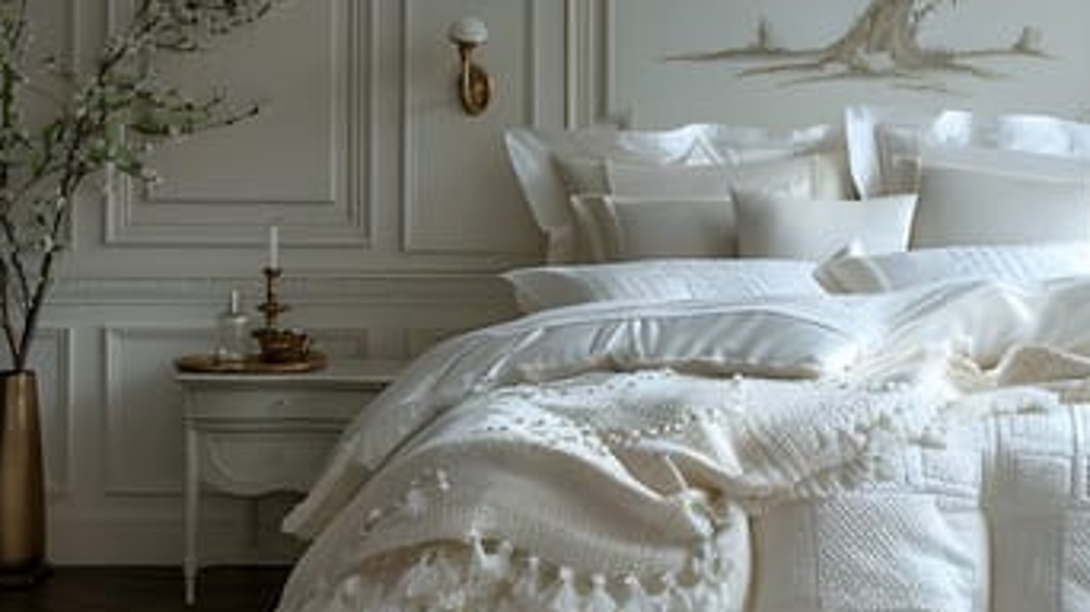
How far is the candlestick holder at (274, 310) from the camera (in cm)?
547.5
